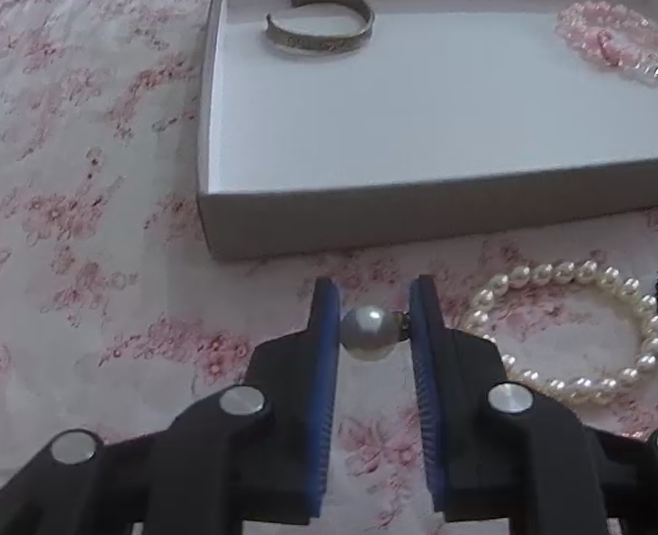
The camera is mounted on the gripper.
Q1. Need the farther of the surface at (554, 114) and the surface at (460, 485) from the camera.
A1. surface at (554, 114)

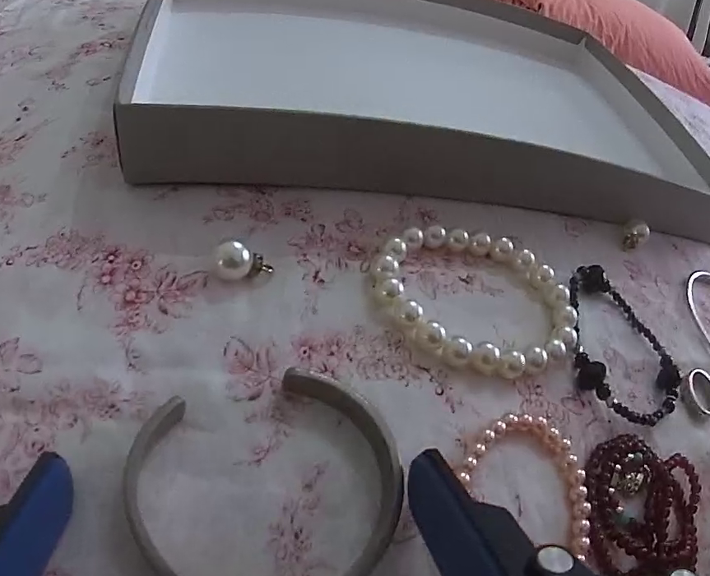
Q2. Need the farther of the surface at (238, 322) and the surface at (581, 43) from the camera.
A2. surface at (581, 43)

